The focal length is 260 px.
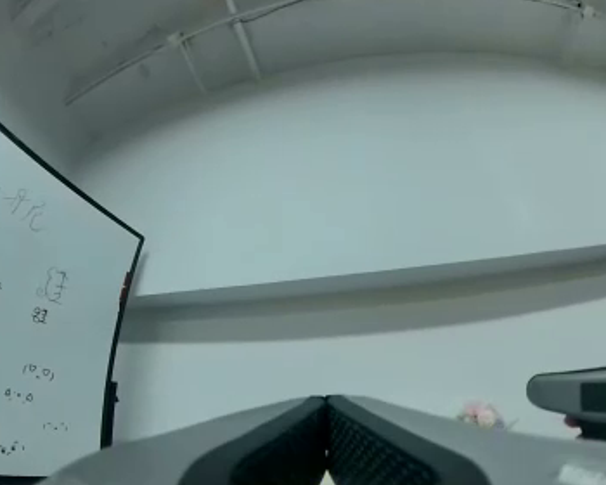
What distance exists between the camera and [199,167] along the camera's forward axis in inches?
48.07

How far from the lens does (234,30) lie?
136.9cm

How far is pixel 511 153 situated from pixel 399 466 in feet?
3.953

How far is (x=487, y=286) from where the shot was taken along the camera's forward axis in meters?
0.767

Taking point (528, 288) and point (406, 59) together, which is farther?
point (406, 59)

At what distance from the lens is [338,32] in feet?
4.588

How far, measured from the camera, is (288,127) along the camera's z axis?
4.002 ft

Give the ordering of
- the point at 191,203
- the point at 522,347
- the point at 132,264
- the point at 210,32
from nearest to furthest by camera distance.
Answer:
the point at 522,347, the point at 132,264, the point at 191,203, the point at 210,32

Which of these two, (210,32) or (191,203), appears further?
(210,32)

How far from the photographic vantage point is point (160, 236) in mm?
1028

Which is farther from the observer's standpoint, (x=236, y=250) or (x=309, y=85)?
(x=309, y=85)

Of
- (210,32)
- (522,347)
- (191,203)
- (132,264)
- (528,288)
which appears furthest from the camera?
(210,32)

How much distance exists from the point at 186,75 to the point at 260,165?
1218mm

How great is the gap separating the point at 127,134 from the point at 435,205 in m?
2.175

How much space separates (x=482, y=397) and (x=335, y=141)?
1.093 m

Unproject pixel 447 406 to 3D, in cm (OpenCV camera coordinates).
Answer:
(42.3, 47.8, 61.5)

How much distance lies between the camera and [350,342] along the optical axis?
0.790 meters

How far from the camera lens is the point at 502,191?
76.5 cm

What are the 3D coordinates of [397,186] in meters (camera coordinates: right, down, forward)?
(0.331, -0.202, 0.878)

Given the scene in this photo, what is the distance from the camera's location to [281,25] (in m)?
1.367

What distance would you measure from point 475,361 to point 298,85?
5.338ft

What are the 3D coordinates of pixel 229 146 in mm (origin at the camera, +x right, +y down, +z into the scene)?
(-369, -483, 1254)

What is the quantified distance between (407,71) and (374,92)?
0.316 meters
